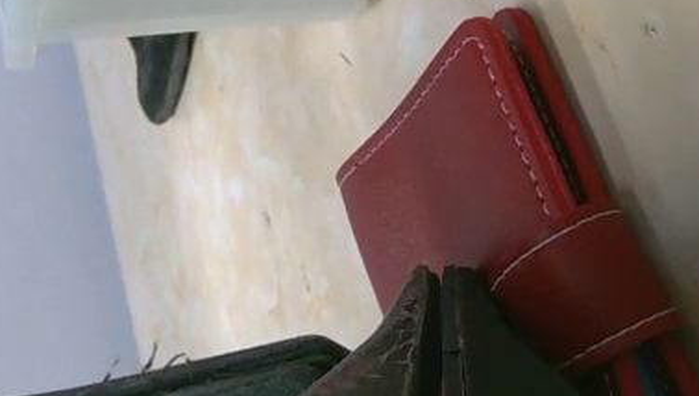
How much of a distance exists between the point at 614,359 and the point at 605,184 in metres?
0.03

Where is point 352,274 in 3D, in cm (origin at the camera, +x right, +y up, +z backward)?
(0.2, -2.3, -24.0)

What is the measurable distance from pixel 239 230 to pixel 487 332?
25.1 centimetres

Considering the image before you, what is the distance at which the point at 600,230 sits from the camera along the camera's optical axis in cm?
11.6

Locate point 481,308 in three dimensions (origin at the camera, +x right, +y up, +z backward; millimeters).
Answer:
(20, -16, -118)

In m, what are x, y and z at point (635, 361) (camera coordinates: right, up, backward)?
(0.041, -0.024, -0.111)

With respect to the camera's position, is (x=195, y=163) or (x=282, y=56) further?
(x=195, y=163)

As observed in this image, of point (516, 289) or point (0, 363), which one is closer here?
point (516, 289)

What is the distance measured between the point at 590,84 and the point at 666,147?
0.02 metres

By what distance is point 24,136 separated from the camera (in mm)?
787

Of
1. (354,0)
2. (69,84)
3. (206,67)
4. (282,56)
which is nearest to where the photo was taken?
(354,0)

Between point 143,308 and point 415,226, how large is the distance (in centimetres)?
54.2

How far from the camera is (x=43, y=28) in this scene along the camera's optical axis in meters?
0.17

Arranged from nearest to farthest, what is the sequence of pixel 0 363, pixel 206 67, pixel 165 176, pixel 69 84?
pixel 206 67 < pixel 165 176 < pixel 0 363 < pixel 69 84

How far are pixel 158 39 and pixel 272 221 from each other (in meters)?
0.12

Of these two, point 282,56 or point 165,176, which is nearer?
point 282,56

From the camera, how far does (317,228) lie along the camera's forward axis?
0.26 m

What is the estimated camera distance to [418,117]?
0.494 feet

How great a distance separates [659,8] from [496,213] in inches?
1.69

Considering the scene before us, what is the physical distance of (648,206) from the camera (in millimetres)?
120

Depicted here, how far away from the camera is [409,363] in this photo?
0.316 ft

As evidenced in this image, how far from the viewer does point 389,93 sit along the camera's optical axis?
0.641 ft

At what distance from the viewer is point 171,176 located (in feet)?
1.52
